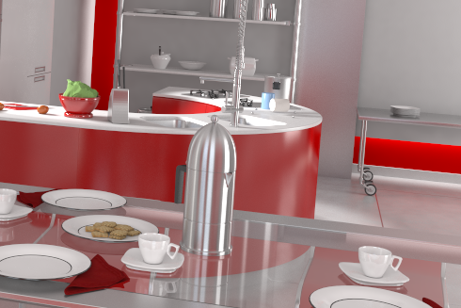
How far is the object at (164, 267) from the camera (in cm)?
164.3
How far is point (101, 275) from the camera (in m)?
1.538
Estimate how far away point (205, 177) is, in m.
1.714
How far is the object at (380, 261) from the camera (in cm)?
163.2
